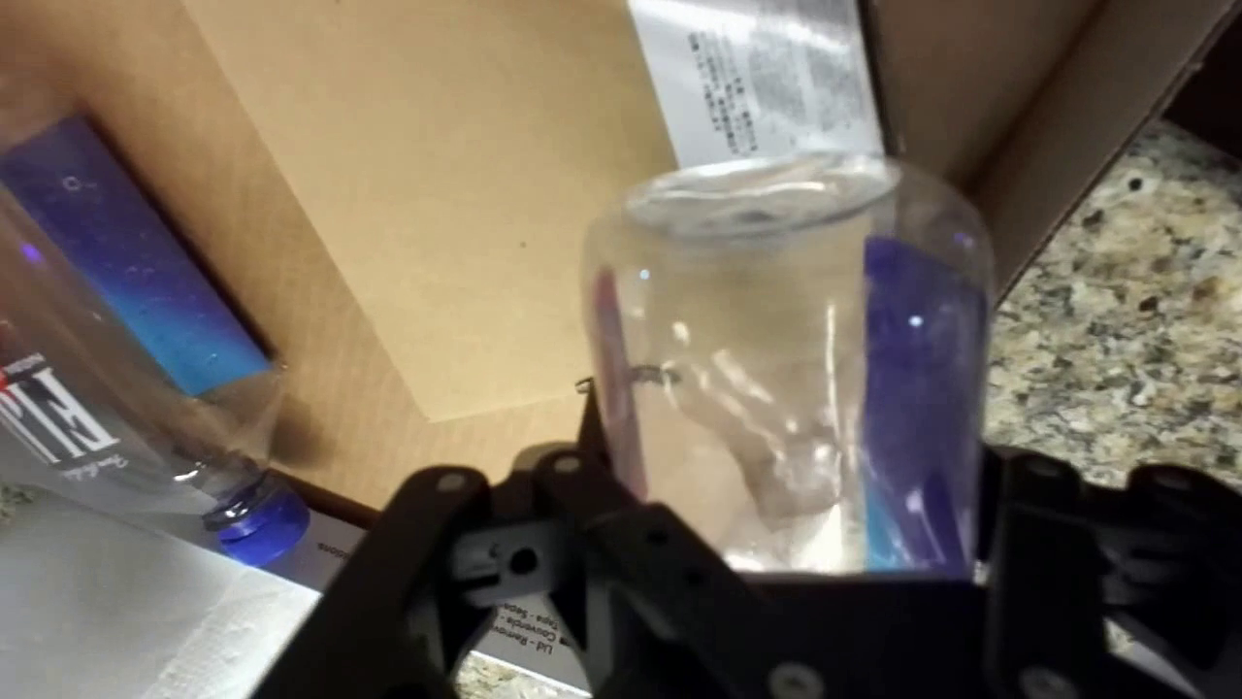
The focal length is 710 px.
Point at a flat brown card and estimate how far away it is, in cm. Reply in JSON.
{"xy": [466, 195], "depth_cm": 20.0}
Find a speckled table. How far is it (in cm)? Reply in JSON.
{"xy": [1115, 340], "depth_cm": 23.0}
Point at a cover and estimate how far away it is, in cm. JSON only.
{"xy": [224, 175], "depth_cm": 23.8}
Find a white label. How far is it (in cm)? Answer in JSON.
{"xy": [767, 77], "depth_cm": 17.5}
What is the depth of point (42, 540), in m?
0.27
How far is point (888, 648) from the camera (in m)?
0.09
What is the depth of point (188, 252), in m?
0.26
